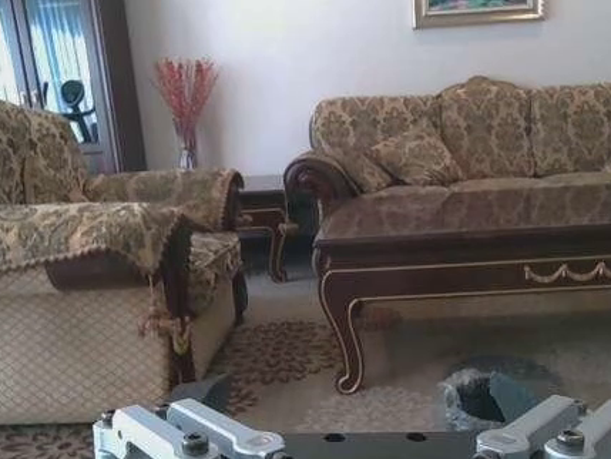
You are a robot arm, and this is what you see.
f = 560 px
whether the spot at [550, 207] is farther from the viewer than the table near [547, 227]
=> Yep
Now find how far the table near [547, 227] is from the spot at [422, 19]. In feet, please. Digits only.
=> 7.5
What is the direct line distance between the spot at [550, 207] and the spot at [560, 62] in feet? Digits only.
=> 6.5
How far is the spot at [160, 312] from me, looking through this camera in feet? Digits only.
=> 4.6
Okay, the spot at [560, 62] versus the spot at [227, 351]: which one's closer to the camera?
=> spot at [227, 351]
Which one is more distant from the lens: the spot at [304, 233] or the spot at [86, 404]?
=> spot at [304, 233]
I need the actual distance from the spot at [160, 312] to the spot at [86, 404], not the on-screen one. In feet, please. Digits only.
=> 1.4
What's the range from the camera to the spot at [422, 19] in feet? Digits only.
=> 11.4
